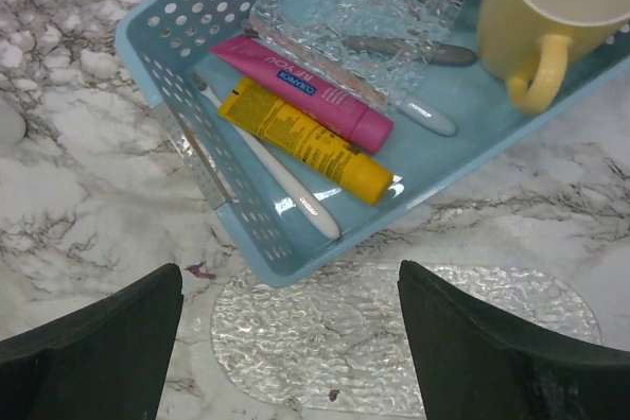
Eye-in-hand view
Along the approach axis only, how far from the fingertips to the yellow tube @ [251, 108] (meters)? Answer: 0.198m
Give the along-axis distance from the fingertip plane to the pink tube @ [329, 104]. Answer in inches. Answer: 6.9in
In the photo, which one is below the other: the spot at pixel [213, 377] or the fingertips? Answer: the spot at pixel [213, 377]
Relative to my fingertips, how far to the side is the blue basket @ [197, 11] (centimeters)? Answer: 7.1cm to the left
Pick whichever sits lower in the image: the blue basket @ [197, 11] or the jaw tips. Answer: the jaw tips
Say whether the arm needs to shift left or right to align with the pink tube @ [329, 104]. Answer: right
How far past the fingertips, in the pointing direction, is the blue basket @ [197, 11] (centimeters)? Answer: 22.6cm
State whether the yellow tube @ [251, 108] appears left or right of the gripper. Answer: left
